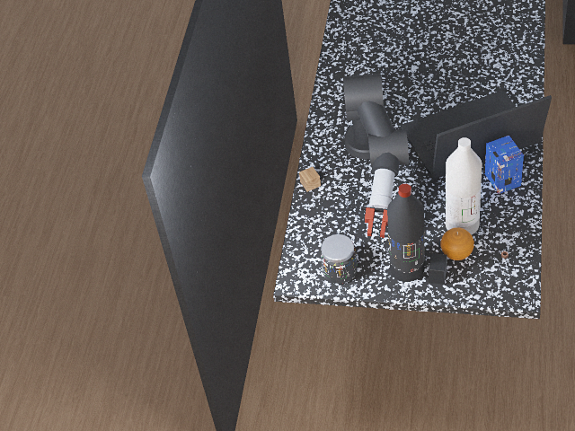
**Distance from the laptop at [479, 132] to the jar at [339, 259]?
A: 1.7 feet
B: 3.7 feet
C: 0.8 feet
D: 8.0 feet**
A

**how far apart the point at [544, 136] and the block at [437, 268]
A: 9.8 feet
B: 5.5 feet**
B

**Identify the one closer to the camera: the point at [544, 136] or the laptop at [479, 132].
A: the laptop at [479, 132]
B: the point at [544, 136]**
A

**Please report the distance between the lens and the point at [548, 383].
A: 21.1 feet
B: 7.0 feet
C: 12.2 feet
D: 4.1 feet**
C

**Distance of the point at [474, 224] from the lens?
A: 28.9 feet
B: 16.8 feet
C: 9.8 feet**
C

**Where along the depth axis is the jar at [339, 259], counting from the camera?
A: 9.4 feet
B: 16.9 feet
C: 30.2 feet
D: 5.3 feet**
A

**If I'm looking through this camera, how far away is the block at [437, 268]?
A: 9.5 feet
B: 14.9 feet
C: 6.0 feet**
A

**Depth of the bottle at [463, 188] from the viewer?
A: 16.3 feet
B: 9.4 feet**
B

